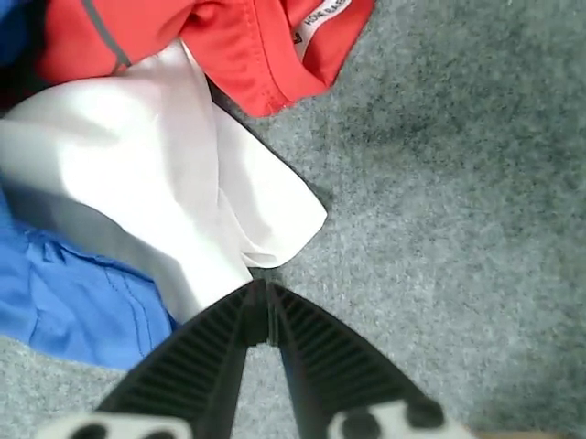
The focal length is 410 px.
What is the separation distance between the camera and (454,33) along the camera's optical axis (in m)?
0.178

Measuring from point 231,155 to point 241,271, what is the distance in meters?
0.057

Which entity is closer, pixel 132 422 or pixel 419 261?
pixel 132 422

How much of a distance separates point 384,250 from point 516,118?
0.082 meters

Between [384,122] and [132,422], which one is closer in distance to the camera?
[132,422]

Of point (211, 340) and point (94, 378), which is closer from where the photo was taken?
point (211, 340)

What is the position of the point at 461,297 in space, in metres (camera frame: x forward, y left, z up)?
(0.199, -0.082, -0.037)

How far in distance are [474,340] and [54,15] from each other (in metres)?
0.229

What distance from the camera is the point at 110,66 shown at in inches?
6.26

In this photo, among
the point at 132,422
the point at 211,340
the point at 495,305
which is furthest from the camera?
the point at 495,305

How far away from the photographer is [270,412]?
0.747 feet

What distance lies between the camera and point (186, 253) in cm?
16.1

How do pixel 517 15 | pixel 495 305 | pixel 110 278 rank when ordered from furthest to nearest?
pixel 495 305, pixel 517 15, pixel 110 278

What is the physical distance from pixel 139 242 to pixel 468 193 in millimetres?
144

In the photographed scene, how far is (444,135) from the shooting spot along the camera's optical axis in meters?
0.187

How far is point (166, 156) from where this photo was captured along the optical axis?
0.153 m

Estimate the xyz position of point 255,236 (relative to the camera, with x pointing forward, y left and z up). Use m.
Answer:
(0.199, 0.018, -0.008)

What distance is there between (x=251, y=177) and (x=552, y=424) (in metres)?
0.194

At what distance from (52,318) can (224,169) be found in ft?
0.413

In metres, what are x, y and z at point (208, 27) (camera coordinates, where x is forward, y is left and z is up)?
(0.161, 0.032, 0.075)

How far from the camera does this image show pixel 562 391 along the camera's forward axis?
202 mm

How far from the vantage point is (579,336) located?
0.644 ft

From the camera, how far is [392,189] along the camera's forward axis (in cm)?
19.4
